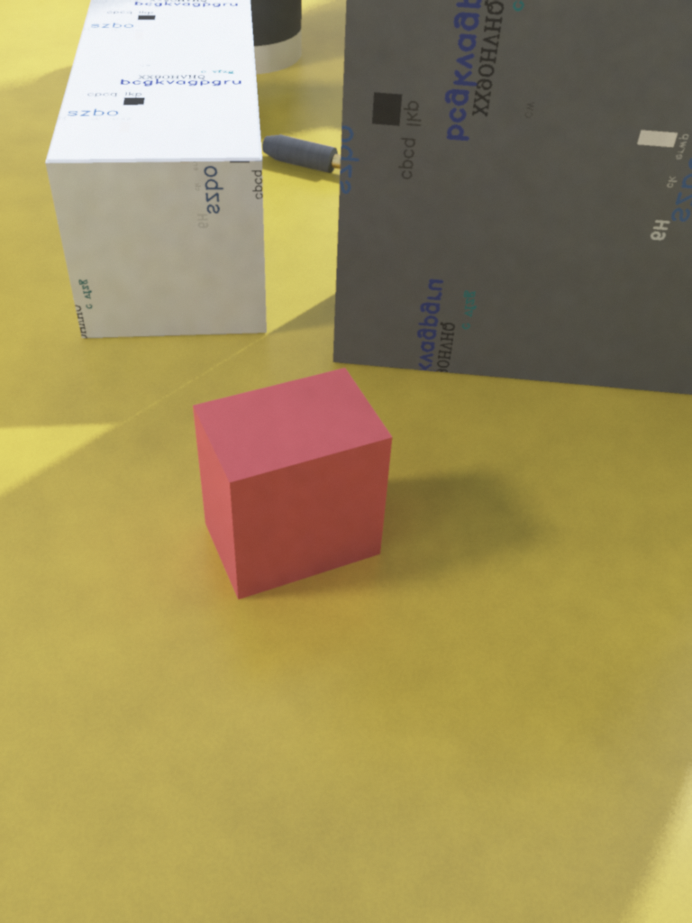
Input: Camera-to-block near (292, 479) range? Roughly is fine. Reply in plain English.
Output: The distance between the lens and the block near (292, 479) is 9 in.
Input: Of pixel (231, 423) and the box near (162, 171), is the latter farther from the camera? True or false?
Output: true
Input: what depth is the plug near (302, 152) at
Roughly is fine. Reply in plain English.
Output: The estimated depth of the plug near (302, 152) from the camera is 16 in.
Input: Estimate depth: pixel (453, 188). Roughly is fine. Reply in plain English.
Output: Pixel (453, 188) is at a depth of 11 in.
Input: Where along the depth axis is pixel (569, 505), counting from the camera? Roughly is fine. Reply in plain English.
Output: Pixel (569, 505) lies at roughly 11 in from the camera.
Input: Estimate the camera's range to pixel (270, 142). Roughly is fine. Reply in plain English.
Output: The camera's distance to pixel (270, 142) comes out to 17 in.
Input: What depth does the camera see pixel (283, 556) at? Roughly is fine. Reply in plain English.
Output: The camera sees pixel (283, 556) at a depth of 10 in.
Input: Quick one: depth of pixel (646, 237)? Roughly is fine. Reply in plain English.
Output: The depth of pixel (646, 237) is 11 in.
